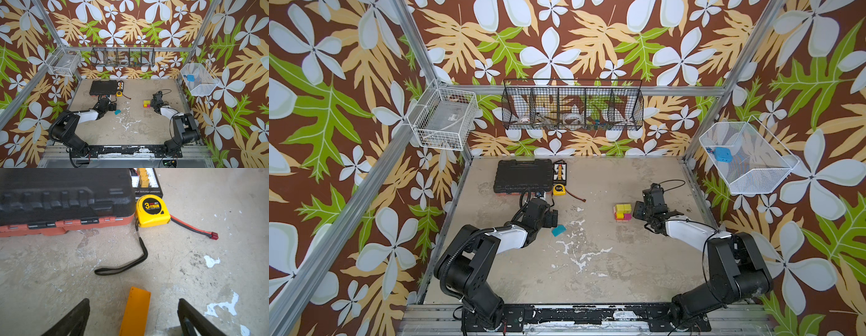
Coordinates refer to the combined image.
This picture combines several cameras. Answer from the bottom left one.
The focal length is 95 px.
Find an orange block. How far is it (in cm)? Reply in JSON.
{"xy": [135, 313], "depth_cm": 11.7}
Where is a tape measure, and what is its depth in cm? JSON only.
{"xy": [152, 210], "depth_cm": 16.6}
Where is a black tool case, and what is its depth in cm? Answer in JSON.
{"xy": [58, 197], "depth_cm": 11.7}
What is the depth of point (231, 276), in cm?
16.2
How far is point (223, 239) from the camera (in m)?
0.189
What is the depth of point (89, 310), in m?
0.095
